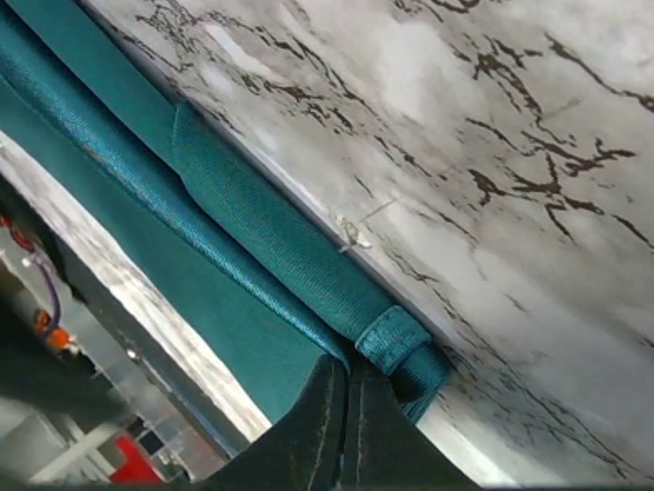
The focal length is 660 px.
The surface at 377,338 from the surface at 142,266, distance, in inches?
4.6 in
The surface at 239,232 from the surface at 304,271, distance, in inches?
0.7 in
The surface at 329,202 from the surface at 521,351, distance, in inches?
1.8 in
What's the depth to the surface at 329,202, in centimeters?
12.9 cm
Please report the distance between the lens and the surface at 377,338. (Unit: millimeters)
126 mm
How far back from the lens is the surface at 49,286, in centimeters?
64.2 cm
